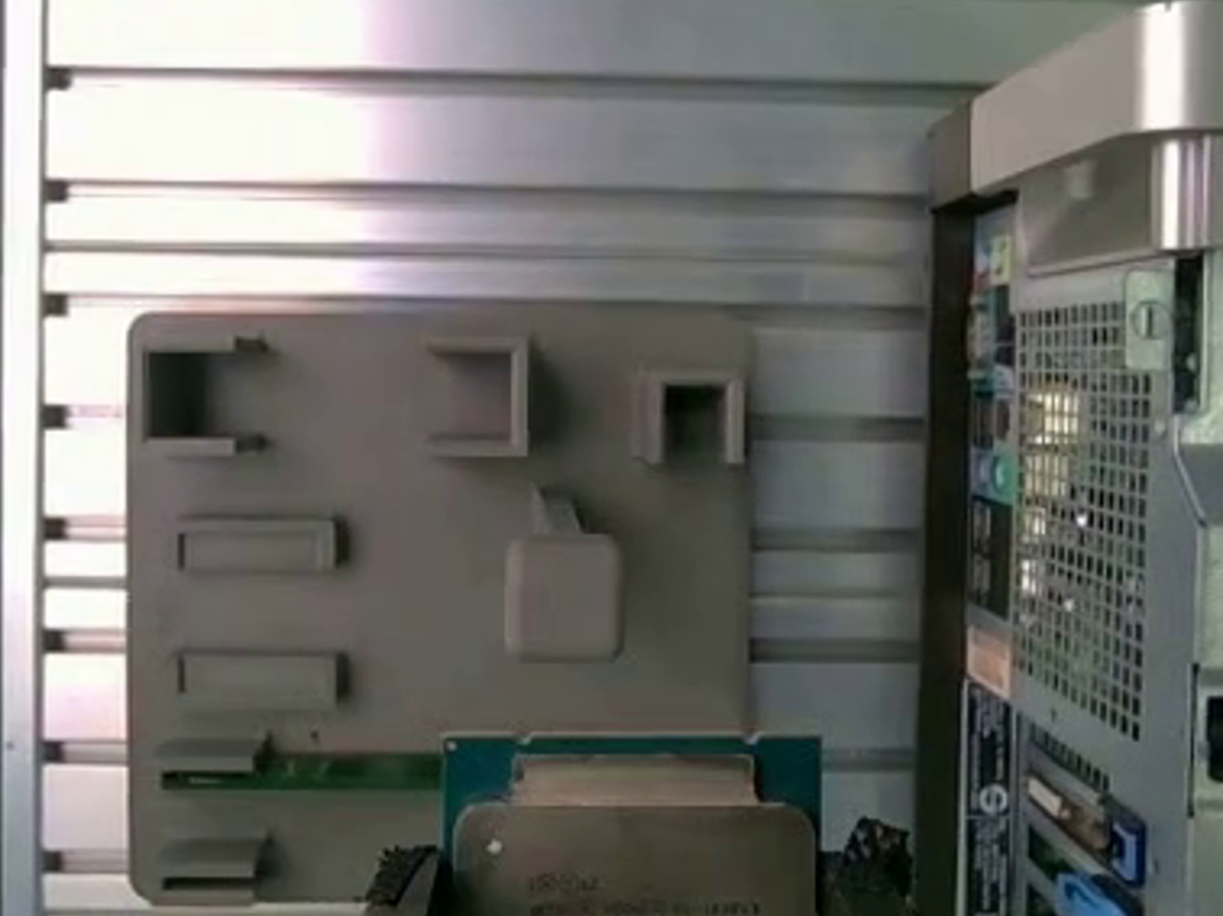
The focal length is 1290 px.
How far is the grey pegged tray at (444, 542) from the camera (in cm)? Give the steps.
True size ≈ 21.7 cm
Edges: (126, 609), (747, 597)
Apparent size = √((747 − 126)² + (609 − 597)²) = 621 px
Distance = focal length × true size ÷ apparent size = 1290 × 21.7 ÷ 621 = 45.1 cm
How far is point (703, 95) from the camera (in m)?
0.454
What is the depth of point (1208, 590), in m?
0.288
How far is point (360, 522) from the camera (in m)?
0.448
